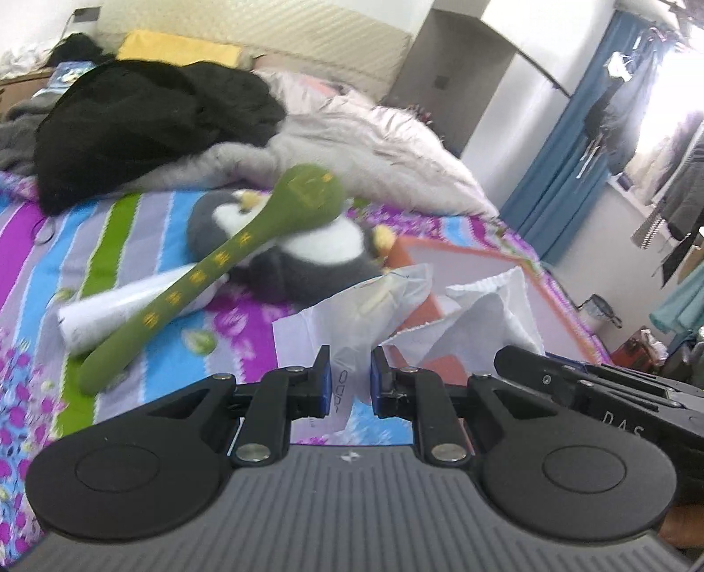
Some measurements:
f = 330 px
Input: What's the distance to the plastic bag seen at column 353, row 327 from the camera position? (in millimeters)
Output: approximately 143 millimeters
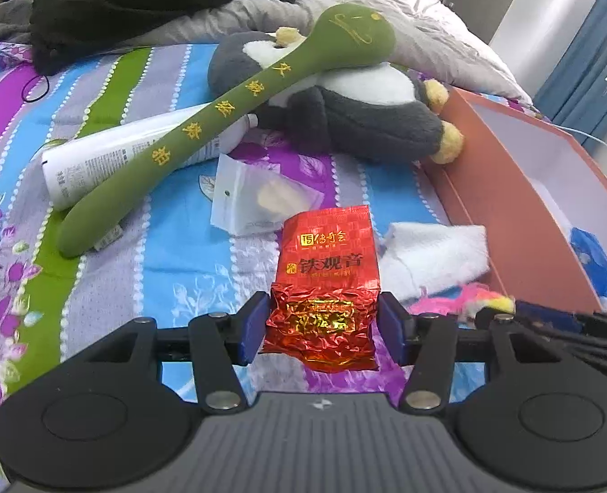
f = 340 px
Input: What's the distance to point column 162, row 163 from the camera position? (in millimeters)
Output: approximately 270 millimeters
